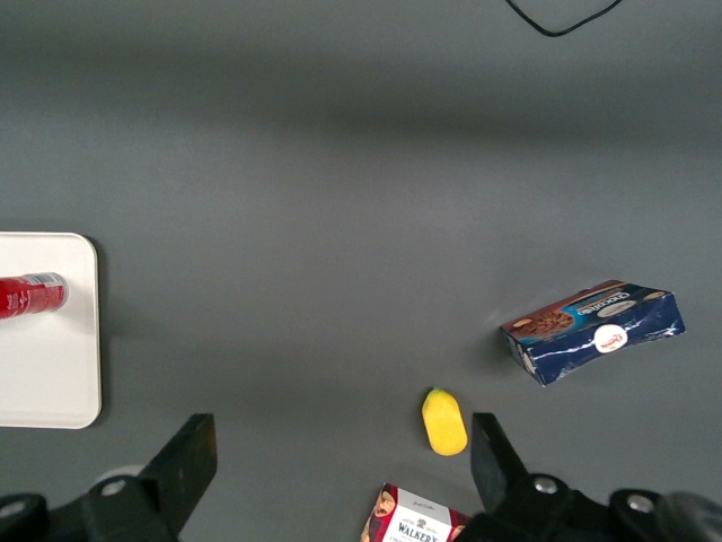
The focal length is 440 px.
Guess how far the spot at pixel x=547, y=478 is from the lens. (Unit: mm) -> 97 mm
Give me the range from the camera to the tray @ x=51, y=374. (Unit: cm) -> 59.1 cm
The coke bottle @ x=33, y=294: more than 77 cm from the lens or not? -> no
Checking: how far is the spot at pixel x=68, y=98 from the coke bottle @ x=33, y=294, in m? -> 0.259 m
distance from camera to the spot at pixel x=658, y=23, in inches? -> 20.6 in
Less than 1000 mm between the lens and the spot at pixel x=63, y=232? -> yes
